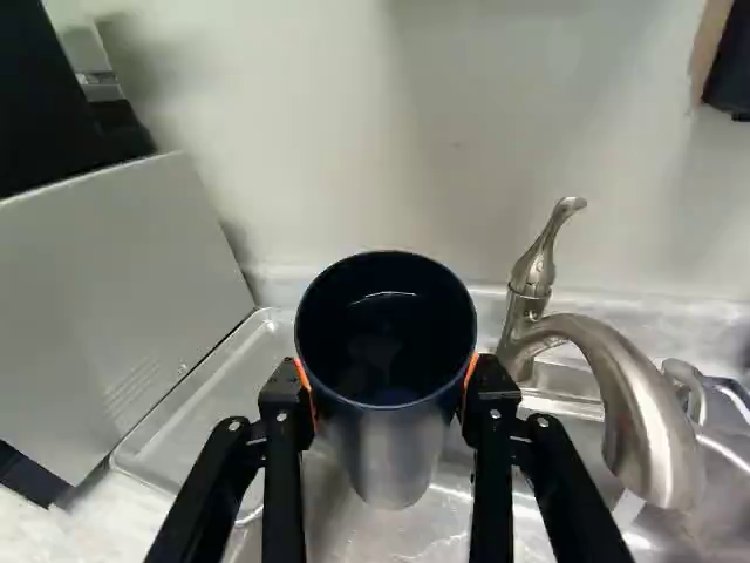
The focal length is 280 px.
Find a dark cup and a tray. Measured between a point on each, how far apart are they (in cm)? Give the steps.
Dark cup: at (394, 453), depth ≈ 11.2 cm
Tray: at (211, 405), depth ≈ 42.6 cm
Gap in the image plane ≈ 28.9 cm
Depth gap = 42.6 - 11.2 = 31.4 cm
Distance = sqrt(gap in the image plane^2 + depth gap^2) = sqrt(28.9^2 + 31.4^2) = 42.7 cm
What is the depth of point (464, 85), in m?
0.329
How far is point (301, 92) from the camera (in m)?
0.382
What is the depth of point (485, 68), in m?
0.315
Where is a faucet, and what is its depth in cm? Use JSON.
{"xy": [620, 398], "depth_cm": 17.4}
